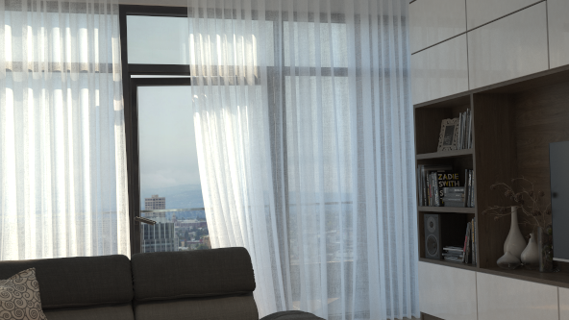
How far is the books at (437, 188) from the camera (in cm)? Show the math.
Opposite edges: (443, 170), (433, 206)
Physical size ≈ 28.0 cm
Size in pixels = √((443 - 433)² + (206 - 170)²) = 37 px
Focal length ≈ 850 px
Depth = focal length × physical size / size in pixels = 850 × 28.0 / 37 = 643.2 cm
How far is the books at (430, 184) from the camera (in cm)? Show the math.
Opposite edges: (434, 165), (434, 206)
Physical size ≈ 31.4 cm
Size in pixels = 206 - 165 = 41 px
Depth = focal length × physical size / size in pixels = 850 × 31.4 / 41 = 651.0 cm
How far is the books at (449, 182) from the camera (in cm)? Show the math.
Opposite edges: (447, 170), (447, 205)
Physical size ≈ 25.9 cm
Size in pixels = 205 - 170 = 35 px
Depth = focal length × physical size / size in pixels = 850 × 25.9 / 35 = 629.0 cm
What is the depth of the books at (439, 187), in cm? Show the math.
Opposite edges: (444, 170), (444, 205)
Physical size ≈ 25.9 cm
Size in pixels = 205 - 170 = 35 px
Depth = focal length × physical size / size in pixels = 850 × 25.9 / 35 = 629.0 cm
